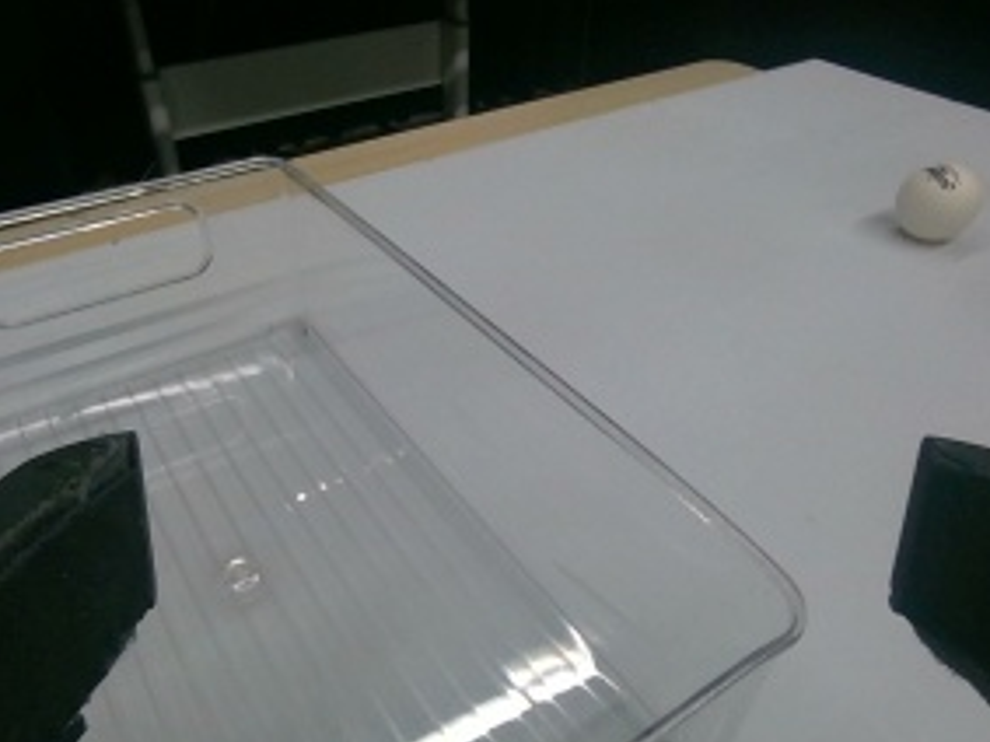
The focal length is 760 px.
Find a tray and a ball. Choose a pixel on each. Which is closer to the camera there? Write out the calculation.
Tray: pixel (449, 313), depth ≈ 22.6 cm
Ball: pixel (935, 201), depth ≈ 39.0 cm
Compare the depths: 22.6 < 39.0
Closer: tray
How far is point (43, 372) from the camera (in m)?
0.31
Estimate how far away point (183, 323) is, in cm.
33.0
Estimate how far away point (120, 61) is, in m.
1.51
